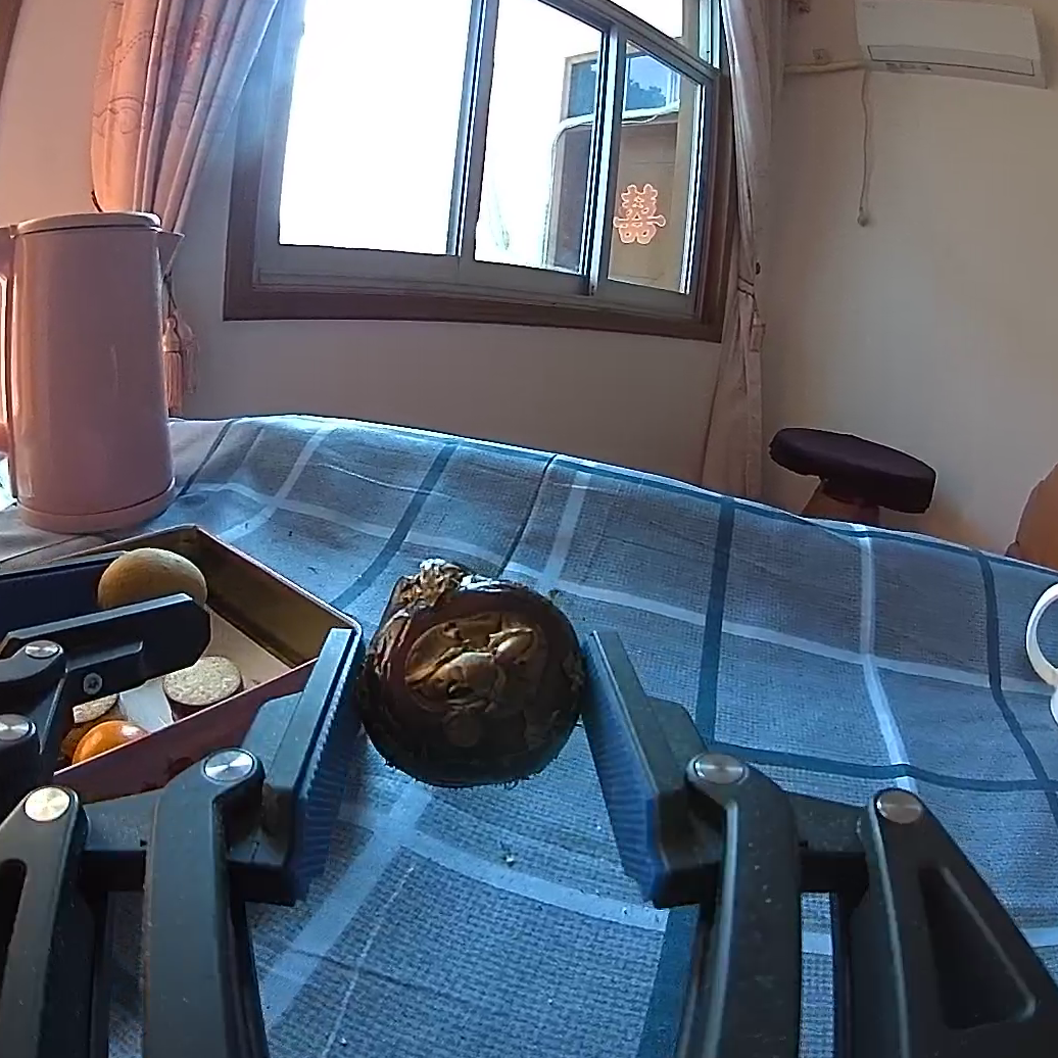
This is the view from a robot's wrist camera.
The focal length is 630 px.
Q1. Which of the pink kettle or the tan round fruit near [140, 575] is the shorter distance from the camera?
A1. tan round fruit

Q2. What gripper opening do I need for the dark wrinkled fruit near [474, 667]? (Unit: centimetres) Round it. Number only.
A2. 4

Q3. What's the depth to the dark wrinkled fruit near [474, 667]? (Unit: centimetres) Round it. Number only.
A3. 10

